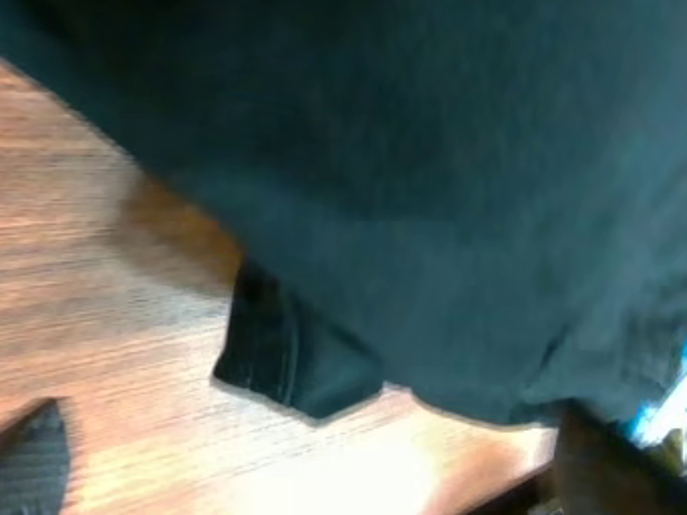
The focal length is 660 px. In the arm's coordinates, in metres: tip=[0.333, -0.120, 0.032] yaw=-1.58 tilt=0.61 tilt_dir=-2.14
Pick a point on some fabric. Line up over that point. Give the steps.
Fabric: at (496, 59)
Going straight down, the gripper lands at: (184, 227)
Error right in the picture ≈ 0.047 m
Error up in the picture ≈ 0.035 m
Picture right, in the arm's axes = (cos(yaw), sin(yaw)) = (cos(-1.58), sin(-1.58)) = (-0.009, -1.000)
Picture up, in the arm's axes = (-sin(yaw), cos(yaw)) = (1.000, -0.009)
Move = error right × picture right + error up × picture up = 0.047 × (-0.009, -1.000) + 0.035 × (1.000, -0.009) = (0.035, -0.047) m
Goal = tip + move = (0.333, -0.120) + (0.035, -0.047) = (0.368, -0.167) m
Distance to move = √(0.035² + (-0.047)²) = 0.059 m
Lined up before the move (within 0.02 m)? 0.059 ≥ 0.02, so no
